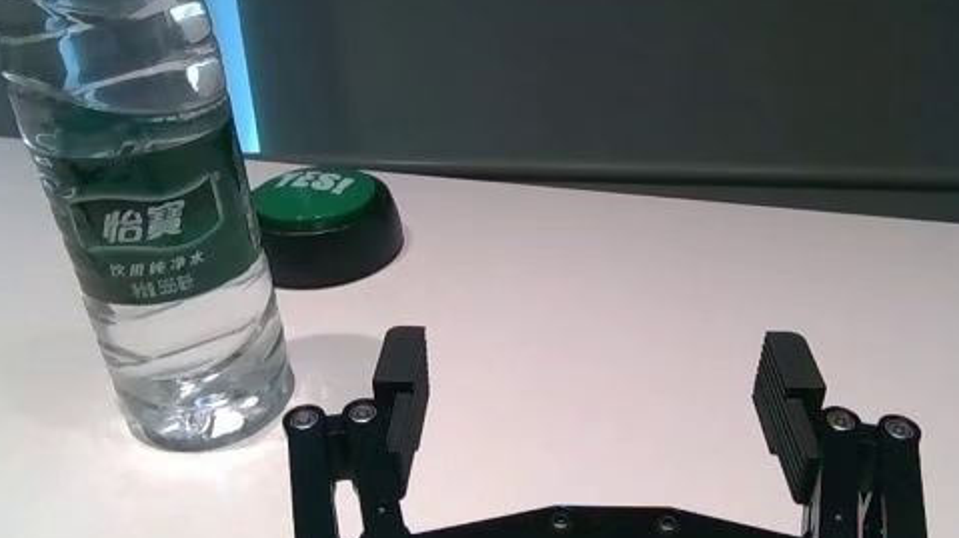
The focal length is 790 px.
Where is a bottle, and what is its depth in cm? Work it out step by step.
Location: (137, 165)
Edge pixels: (19, 128), (223, 70)
Apparent span = √((223 - 19)² + (128 - 70)²) = 212 px
Physical span ≈ 6.2 cm
Distance from the camera = focal length × physical span / apparent span = 790 × 6.2 / 212 = 23.1 cm
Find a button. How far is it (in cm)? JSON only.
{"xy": [317, 217], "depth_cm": 38.9}
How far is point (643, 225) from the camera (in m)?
0.45
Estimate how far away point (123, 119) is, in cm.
23.3
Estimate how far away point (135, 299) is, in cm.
26.1
